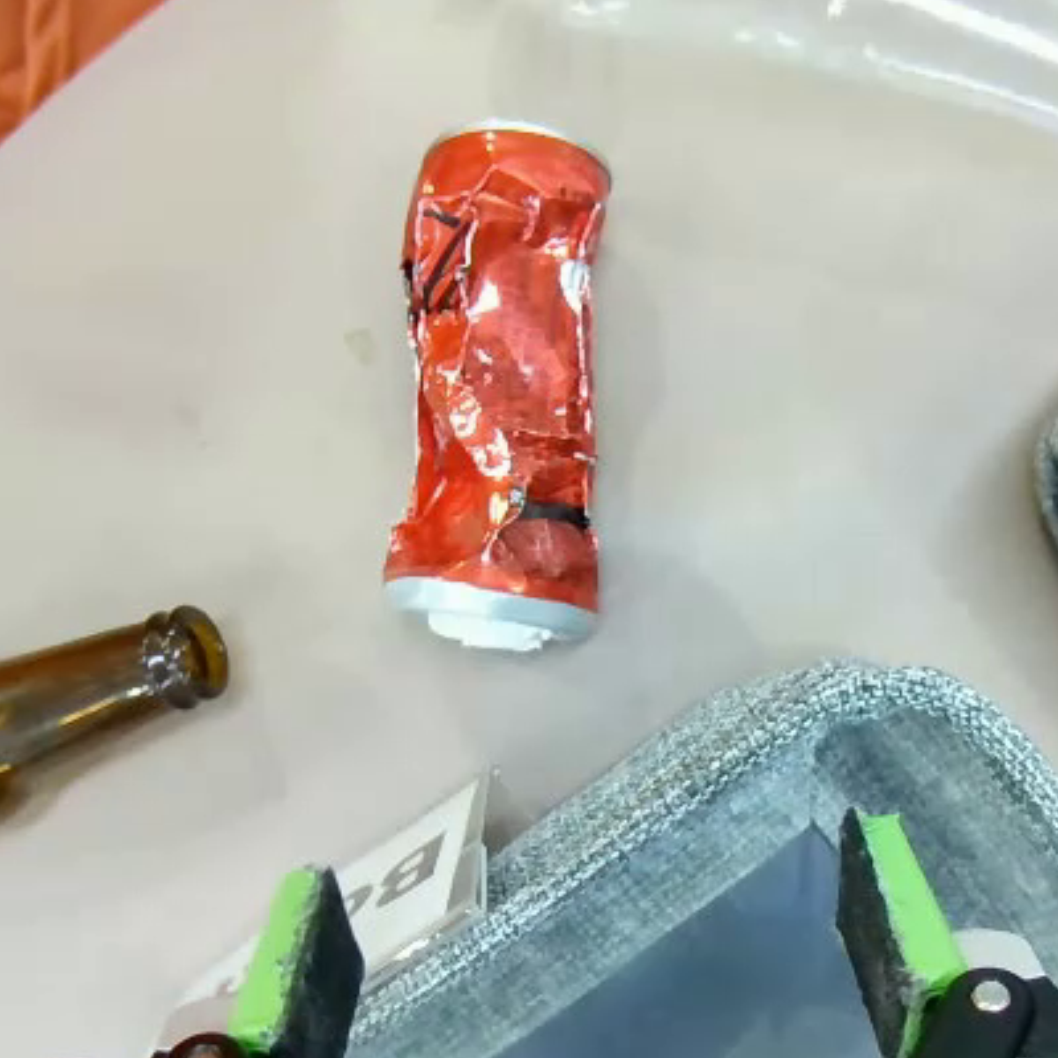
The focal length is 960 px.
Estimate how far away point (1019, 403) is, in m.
0.240
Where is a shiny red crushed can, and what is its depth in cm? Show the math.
Position in the image: (501, 395)
Edge pixels: (418, 387), (590, 391)
Apparent size = sqrt((590 - 418)**2 + (391 - 387)**2) = 172 px
Physical size ~ 4.1 cm
Distance from the camera = focal length * physical size / apparent size = 960 * 4.1 / 172 = 22.9 cm
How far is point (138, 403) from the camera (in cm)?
28.3
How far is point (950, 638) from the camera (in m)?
0.237
